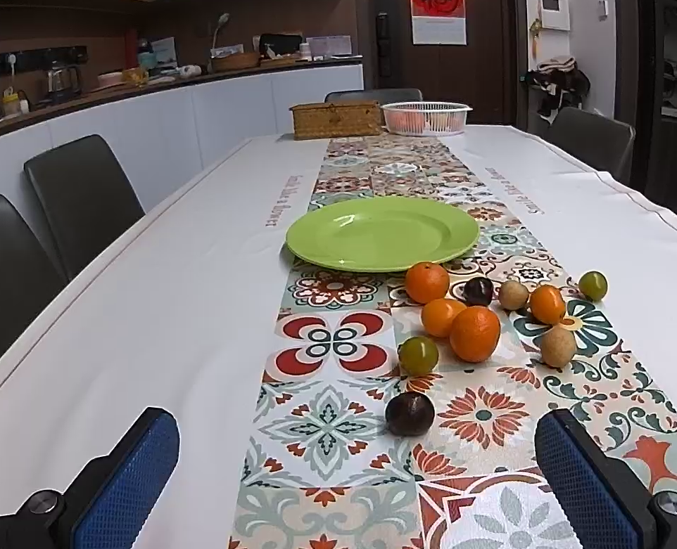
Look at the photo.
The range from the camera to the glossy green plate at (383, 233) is 513 millimeters.
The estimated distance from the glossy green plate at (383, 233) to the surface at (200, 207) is 353 millimeters.
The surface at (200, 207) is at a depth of 706 millimeters.
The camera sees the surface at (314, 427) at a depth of 260 millimeters.
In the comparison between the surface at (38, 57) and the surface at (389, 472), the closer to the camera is the surface at (389, 472).
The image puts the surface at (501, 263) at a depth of 437 millimeters.
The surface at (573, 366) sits 280 millimeters from the camera.
